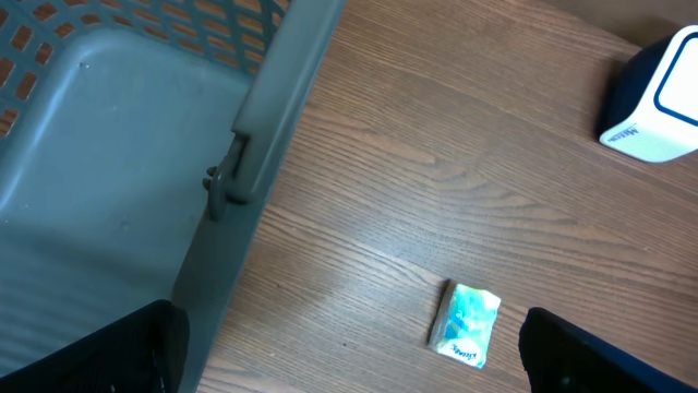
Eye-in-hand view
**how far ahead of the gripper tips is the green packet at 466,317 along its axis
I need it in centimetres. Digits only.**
19.3

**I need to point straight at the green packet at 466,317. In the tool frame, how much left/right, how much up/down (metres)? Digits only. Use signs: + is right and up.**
[0.116, -0.189]

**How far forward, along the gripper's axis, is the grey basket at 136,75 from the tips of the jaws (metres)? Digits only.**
0.326

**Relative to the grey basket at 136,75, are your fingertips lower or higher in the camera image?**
lower

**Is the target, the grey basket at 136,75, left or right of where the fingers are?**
left

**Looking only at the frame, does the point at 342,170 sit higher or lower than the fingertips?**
higher

